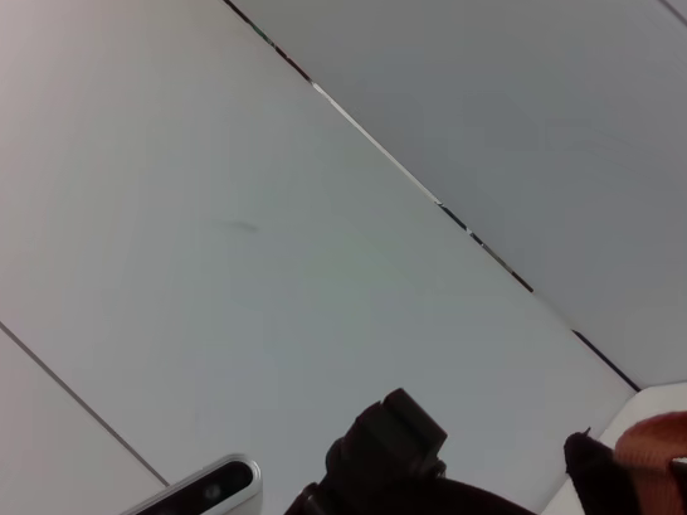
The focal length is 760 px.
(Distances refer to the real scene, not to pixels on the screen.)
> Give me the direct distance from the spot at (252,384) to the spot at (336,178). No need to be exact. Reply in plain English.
My estimate is 24 cm.
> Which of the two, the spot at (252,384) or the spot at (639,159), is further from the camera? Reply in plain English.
The spot at (252,384) is the farther one.
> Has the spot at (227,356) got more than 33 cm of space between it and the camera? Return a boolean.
true
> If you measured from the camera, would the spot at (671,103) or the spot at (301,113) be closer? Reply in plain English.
The spot at (671,103) is closest.
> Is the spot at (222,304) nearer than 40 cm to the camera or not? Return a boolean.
false
